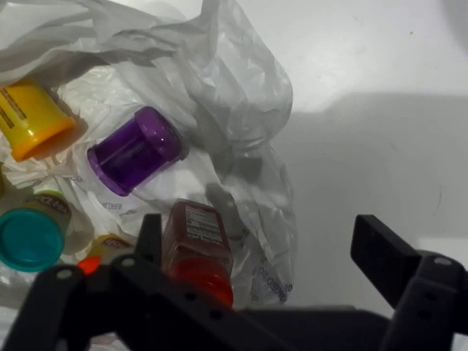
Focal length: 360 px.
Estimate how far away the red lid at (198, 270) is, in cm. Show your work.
Actual size ≈ 3.5 cm
Opposite edges: (180, 261), (231, 288)
Size in pixels = sqrt((231 - 180)^2 + (288 - 261)^2) = 58 px
Distance = focal length * actual size / size in pixels = 360 * 3.5 / 58 = 21.7 cm
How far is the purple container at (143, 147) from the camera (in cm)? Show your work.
Actual size ≈ 6.3 cm
Opposite edges: (99, 179), (170, 125)
Size in pixels = sqrt((170 - 99)^2 + (179 - 125)^2) = 89 px
Distance = focal length * actual size / size in pixels = 360 * 6.3 / 89 = 25.5 cm
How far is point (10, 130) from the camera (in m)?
0.241
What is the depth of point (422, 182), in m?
0.313
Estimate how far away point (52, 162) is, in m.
0.279
